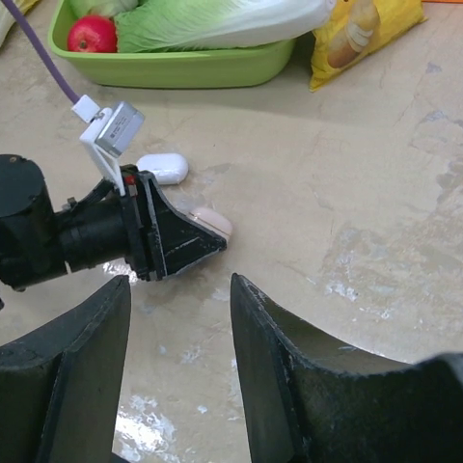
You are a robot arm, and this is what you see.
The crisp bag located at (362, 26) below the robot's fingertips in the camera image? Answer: No.
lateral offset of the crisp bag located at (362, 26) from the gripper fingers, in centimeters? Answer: Looks like 20.7 centimeters right.
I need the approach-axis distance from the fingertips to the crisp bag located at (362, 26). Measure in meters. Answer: About 0.379 meters, forward only.
